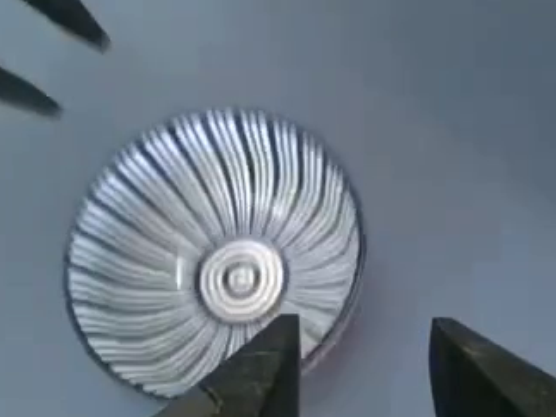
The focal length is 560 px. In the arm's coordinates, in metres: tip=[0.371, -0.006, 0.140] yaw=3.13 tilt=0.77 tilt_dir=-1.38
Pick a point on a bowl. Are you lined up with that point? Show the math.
Bowl: pixel (214, 255)
Going straight down, the gripper lands at: (399, 408)
Error right in the picture ≈ -0.080 m
Error up in the picture ≈ 0.068 m
Picture right, in the arm's axes = (cos(yaw), sin(yaw)) = (cos(3.13), sin(3.13)) = (-1.000, 0.012)
Picture up, in the arm's axes = (-sin(yaw), cos(yaw)) = (-0.012, -1.000)
Move = error right × picture right + error up × picture up = -0.080 × (-1.000, 0.012) + 0.068 × (-0.012, -1.000) = (0.079, -0.069) m
Target = tip + move = (0.371, -0.006) + (0.079, -0.069) = (0.450, -0.075) m
Length of the move = √(0.079² + (-0.069)²) = 0.105 m
Lined up (within 0.02 m)? 0.105 ≥ 0.02, so no
